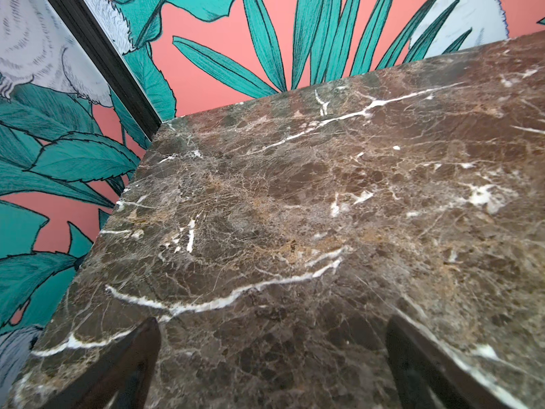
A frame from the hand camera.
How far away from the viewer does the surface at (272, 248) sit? about 20.3cm
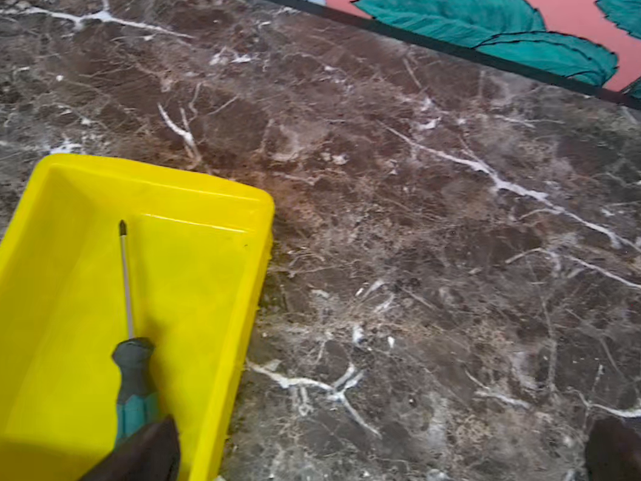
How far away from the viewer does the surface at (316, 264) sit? about 38.5cm
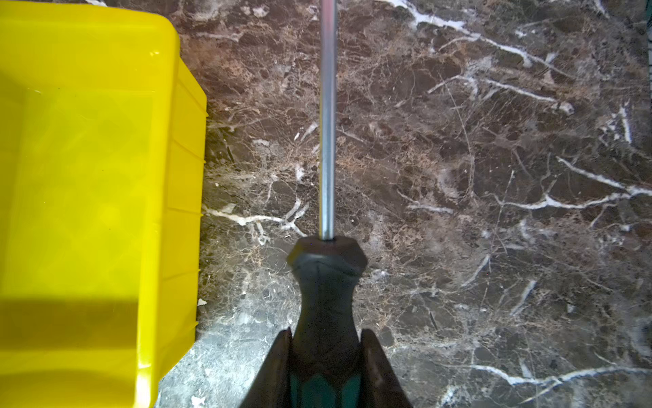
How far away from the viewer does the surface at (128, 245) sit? about 20.2cm
